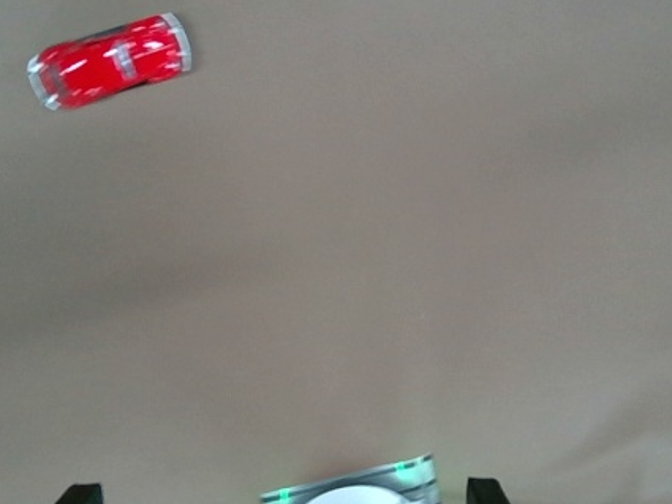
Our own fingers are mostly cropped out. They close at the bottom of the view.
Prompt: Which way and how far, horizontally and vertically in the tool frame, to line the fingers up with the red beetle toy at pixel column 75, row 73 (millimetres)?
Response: Left by 176 millimetres, up by 175 millimetres.

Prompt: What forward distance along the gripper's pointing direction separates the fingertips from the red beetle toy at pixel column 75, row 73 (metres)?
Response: 0.301 metres.

